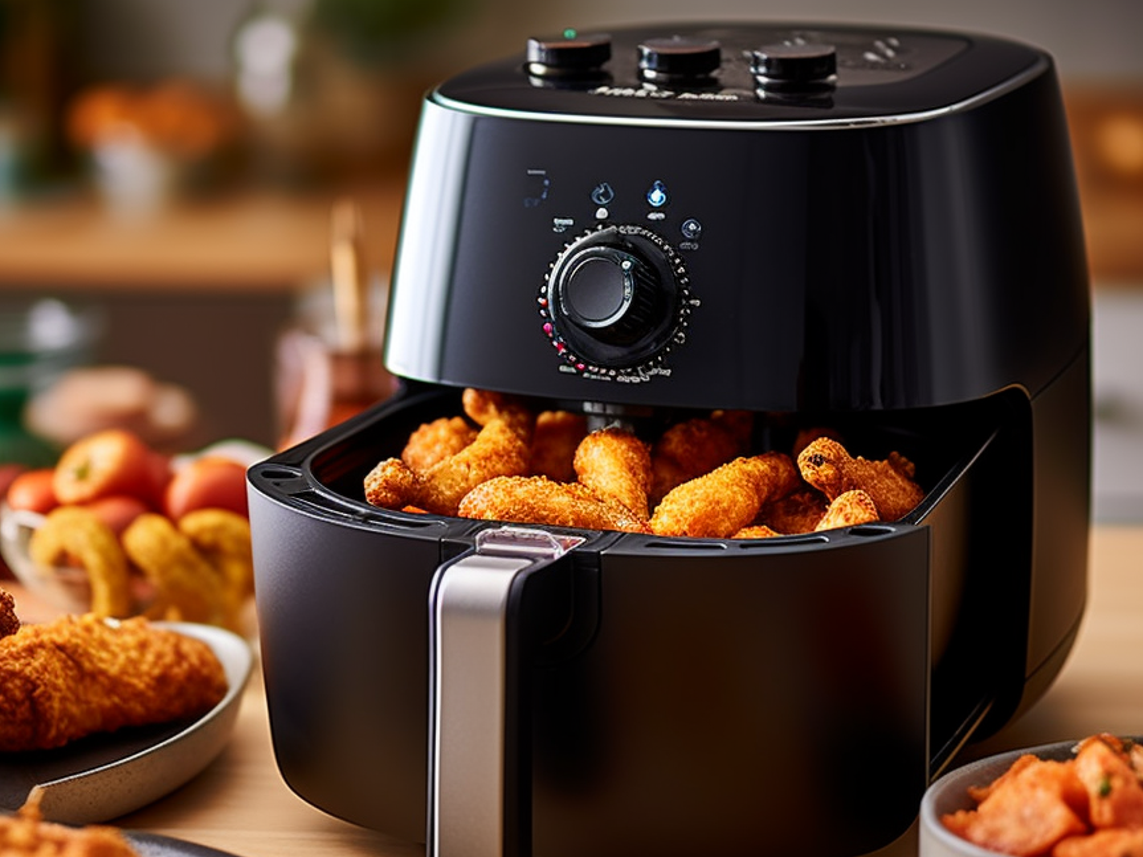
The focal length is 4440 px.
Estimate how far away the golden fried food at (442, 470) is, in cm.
163.6
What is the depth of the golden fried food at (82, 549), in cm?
185.9
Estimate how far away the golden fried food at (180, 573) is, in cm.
186.9
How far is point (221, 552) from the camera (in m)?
1.88
